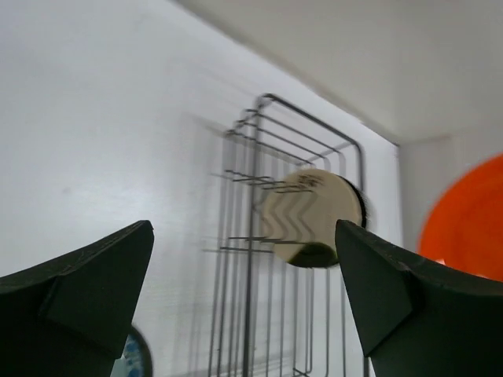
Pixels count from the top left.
How far away does the orange plate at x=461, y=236 sit from the point where this was shot? 0.221m
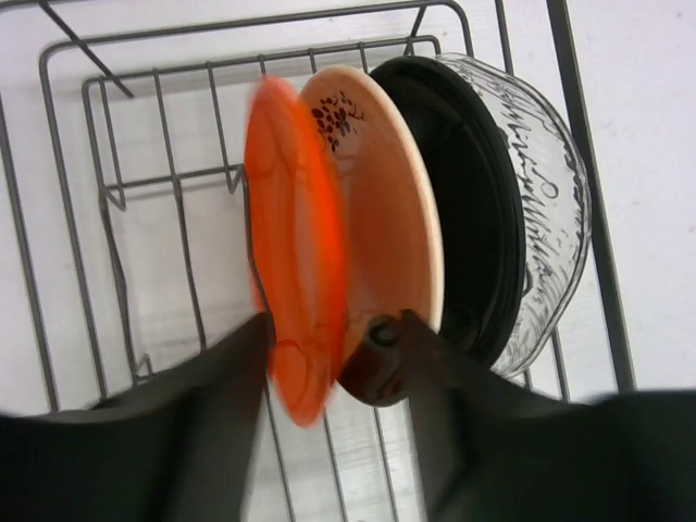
How far away does the orange plate at x=298, y=233 sit from the point where this was shot? 0.173m
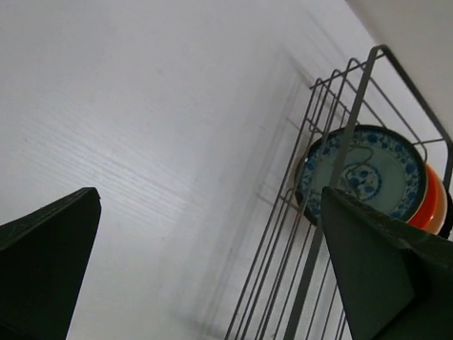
How far away does the rack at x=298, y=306 sit from the point where this was shot? 0.322m
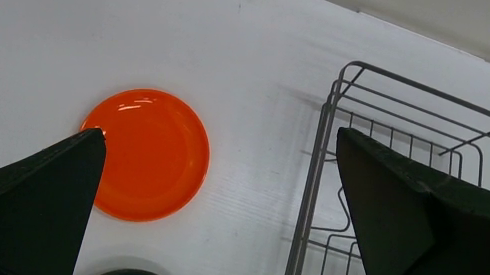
How far away does the orange plate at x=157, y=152 sit from the point where this was shot? 0.462m
